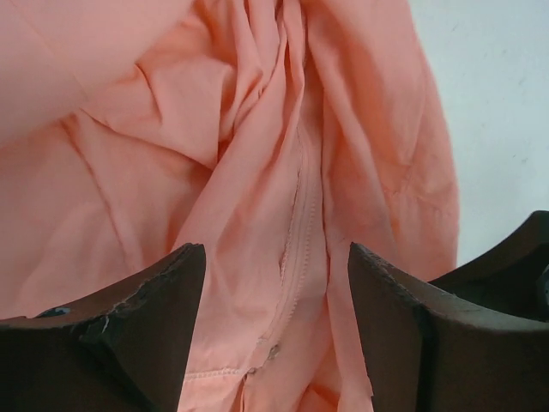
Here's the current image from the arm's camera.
Operator: does the camera sit more than 20 inches from the spot at [324, 32]
Write 1 for yes and 0 for no.
Robot: 0
Operator: Find the distance between the spot at [324, 32] and the spot at [390, 349]. Round it.
Robot: 8 inches.
Operator: How far into the scene is the spot at [150, 309], counting from the camera? Round it.
Robot: 3 inches.
